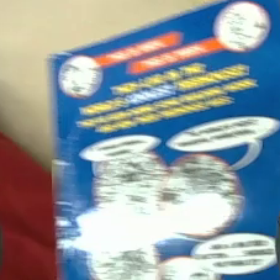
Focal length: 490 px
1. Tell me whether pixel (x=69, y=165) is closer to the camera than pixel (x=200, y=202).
No
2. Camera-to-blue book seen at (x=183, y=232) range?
222 mm, roughly.
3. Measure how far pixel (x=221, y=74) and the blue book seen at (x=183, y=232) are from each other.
The distance is about 75 mm.
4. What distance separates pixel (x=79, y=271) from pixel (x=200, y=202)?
I get 76 mm.
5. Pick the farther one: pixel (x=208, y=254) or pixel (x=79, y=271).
Pixel (x=79, y=271).
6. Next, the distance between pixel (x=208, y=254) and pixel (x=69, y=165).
90 mm
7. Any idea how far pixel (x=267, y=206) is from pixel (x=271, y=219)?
Around 6 mm, point to point.
